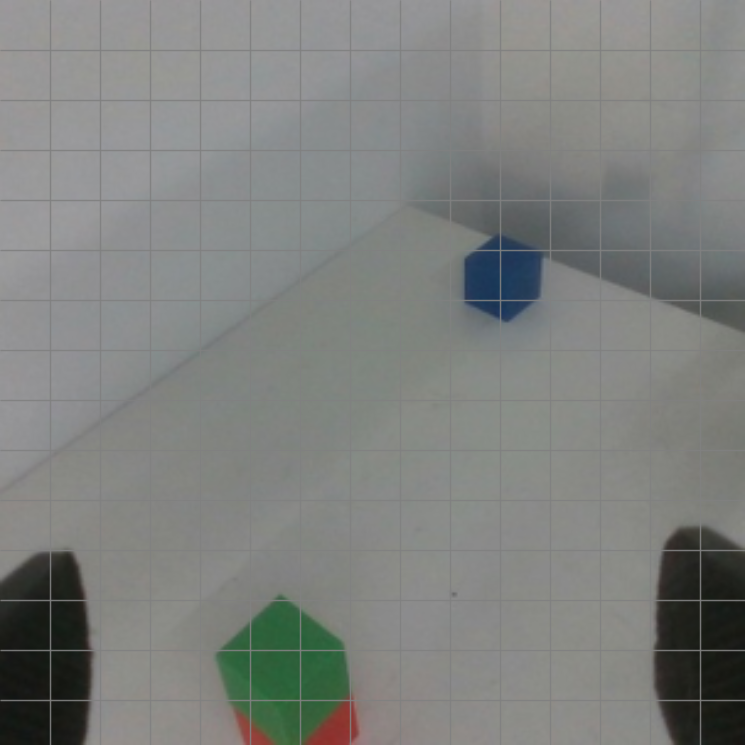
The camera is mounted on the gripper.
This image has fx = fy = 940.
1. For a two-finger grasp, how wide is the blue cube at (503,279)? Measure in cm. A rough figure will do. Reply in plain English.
7 cm wide.
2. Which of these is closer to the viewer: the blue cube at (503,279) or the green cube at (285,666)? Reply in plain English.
the green cube
